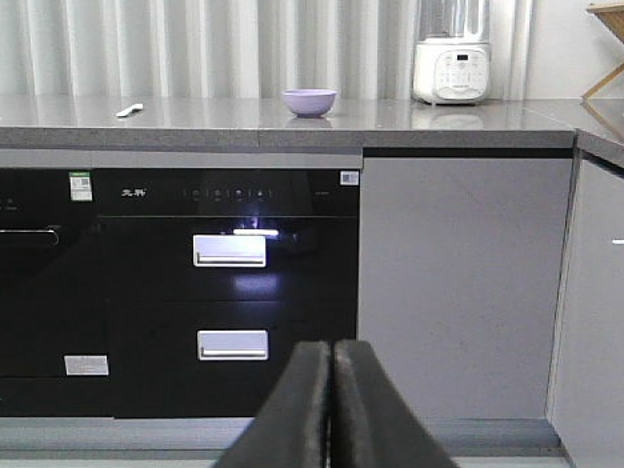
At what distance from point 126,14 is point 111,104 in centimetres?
35.4

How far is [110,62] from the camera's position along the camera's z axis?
203.0 cm

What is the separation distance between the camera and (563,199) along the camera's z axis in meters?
1.439

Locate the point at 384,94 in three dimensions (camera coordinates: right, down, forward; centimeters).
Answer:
(22.2, -42.9, 201.4)

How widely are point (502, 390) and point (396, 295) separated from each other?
0.362 m

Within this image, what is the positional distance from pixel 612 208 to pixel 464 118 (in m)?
0.453

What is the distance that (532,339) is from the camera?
1.552 m

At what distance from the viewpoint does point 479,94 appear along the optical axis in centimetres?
177.9

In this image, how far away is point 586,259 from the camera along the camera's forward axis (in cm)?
136.5

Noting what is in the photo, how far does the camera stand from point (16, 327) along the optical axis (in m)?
1.561

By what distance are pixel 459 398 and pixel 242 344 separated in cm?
54.1

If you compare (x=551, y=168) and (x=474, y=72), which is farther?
(x=474, y=72)

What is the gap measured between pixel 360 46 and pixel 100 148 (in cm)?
89.1

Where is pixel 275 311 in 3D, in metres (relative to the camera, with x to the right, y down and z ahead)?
(-0.085, 0.180, 1.544)

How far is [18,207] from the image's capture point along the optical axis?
4.835 feet

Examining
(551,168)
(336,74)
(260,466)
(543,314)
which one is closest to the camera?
(260,466)

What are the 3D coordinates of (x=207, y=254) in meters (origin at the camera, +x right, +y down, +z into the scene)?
(-0.236, 0.045, 1.502)

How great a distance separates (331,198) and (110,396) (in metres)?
0.725

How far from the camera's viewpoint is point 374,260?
58.89 inches

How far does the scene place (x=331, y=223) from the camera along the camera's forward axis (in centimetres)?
147.4

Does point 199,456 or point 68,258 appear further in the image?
point 199,456

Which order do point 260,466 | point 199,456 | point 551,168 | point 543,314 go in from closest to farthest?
point 260,466
point 551,168
point 543,314
point 199,456

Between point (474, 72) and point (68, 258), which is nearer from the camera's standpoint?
point (68, 258)
